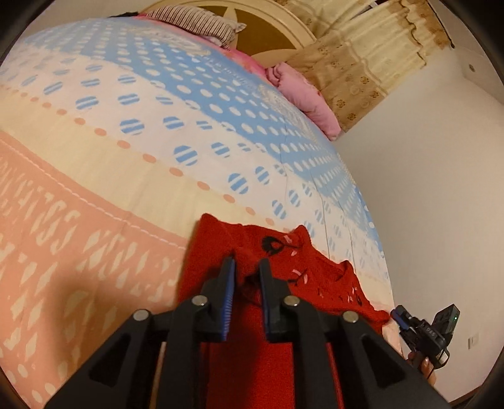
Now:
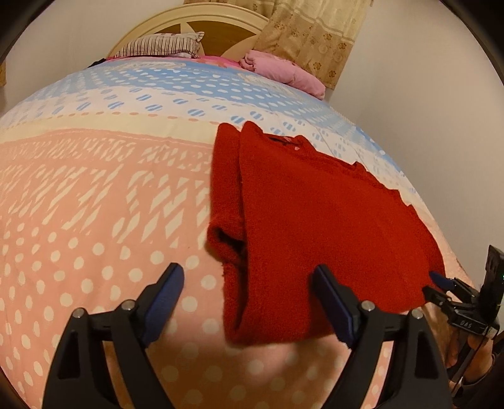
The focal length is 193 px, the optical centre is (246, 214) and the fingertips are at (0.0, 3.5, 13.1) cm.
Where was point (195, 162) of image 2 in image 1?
[157, 281]
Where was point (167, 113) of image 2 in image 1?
[145, 145]
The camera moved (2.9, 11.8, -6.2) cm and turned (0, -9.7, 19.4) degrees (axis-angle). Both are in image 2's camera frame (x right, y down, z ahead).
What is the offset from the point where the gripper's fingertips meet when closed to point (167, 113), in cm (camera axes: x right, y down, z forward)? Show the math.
Same point in image 1: (145, 145)
Lens distortion: too large to triangulate
Depth by eye ≈ 24.9 cm
Right of the camera ≈ -12.1 cm
Down from the camera ≈ -15.6 cm
From the fingertips = (right, down, depth) - fingertips = (-12.1, -15.6, 24.9) - (0.0, 3.5, 13.1) = (-12.1, -19.1, 11.8) cm
Between the fingers? no
